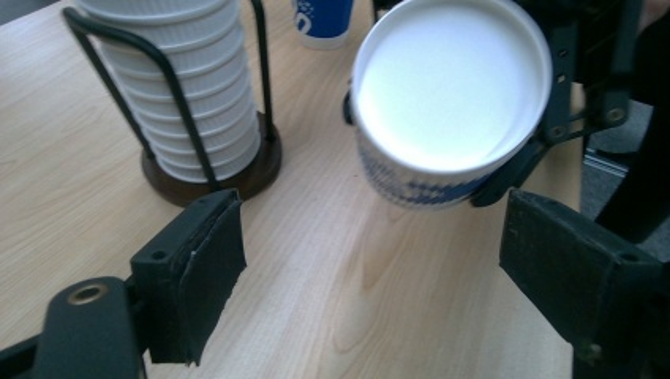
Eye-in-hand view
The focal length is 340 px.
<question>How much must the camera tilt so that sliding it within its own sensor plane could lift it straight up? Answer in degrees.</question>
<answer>53 deg</answer>
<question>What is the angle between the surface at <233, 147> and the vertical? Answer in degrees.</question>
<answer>0 deg</answer>
